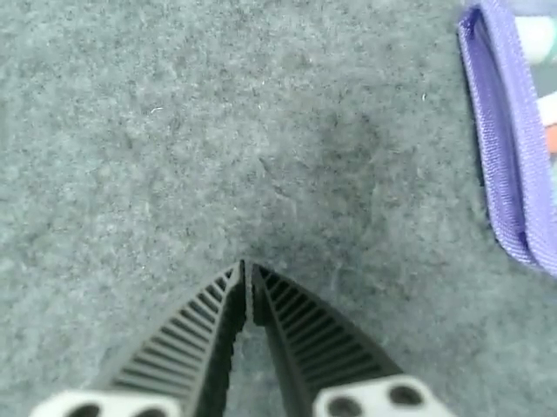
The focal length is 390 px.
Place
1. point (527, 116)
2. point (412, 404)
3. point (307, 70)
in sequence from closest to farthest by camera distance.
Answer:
point (412, 404), point (527, 116), point (307, 70)

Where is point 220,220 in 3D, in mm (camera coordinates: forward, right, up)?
(162, -23, -5)

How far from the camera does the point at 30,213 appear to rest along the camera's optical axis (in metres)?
0.162

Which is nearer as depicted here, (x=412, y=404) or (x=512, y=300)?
(x=412, y=404)

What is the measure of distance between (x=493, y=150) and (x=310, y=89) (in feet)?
0.267

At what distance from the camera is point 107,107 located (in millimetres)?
175

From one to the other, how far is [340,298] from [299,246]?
26mm

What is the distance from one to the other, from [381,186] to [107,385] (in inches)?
4.95

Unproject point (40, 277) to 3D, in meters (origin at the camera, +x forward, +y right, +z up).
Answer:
(0.154, -0.093, -0.027)

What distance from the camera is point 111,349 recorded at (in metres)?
0.147

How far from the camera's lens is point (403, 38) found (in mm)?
186

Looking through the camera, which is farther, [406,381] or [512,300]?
[512,300]

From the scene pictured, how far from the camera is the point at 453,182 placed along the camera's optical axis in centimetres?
16.6

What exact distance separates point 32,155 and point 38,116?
19mm

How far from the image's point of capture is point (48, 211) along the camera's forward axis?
0.162 metres

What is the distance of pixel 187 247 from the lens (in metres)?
0.158

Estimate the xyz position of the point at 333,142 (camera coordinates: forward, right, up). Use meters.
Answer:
(0.171, 0.025, 0.029)

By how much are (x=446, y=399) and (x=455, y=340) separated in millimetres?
21

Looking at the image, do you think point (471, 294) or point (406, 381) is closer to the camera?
point (406, 381)

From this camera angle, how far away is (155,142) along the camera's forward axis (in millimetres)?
171

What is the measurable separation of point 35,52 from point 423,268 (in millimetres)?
198

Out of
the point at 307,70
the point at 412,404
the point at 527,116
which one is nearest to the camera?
the point at 412,404

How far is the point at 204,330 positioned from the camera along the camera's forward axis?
0.312 ft
